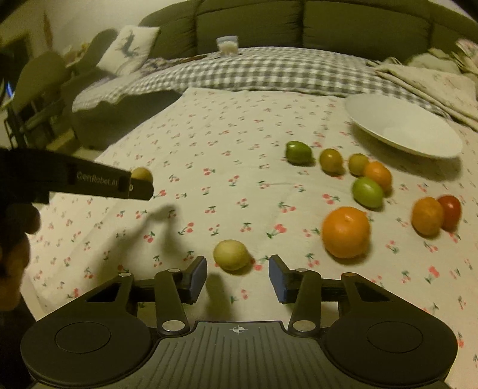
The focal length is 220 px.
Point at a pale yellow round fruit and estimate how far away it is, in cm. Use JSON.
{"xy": [231, 254], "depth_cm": 16.7}
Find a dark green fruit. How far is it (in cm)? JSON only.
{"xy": [298, 152], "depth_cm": 25.5}
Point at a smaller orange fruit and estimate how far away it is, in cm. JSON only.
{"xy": [426, 216], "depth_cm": 15.3}
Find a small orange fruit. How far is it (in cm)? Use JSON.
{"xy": [378, 176], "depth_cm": 20.1}
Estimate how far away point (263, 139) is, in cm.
32.0
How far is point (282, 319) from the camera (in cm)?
14.1
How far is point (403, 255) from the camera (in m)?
0.155
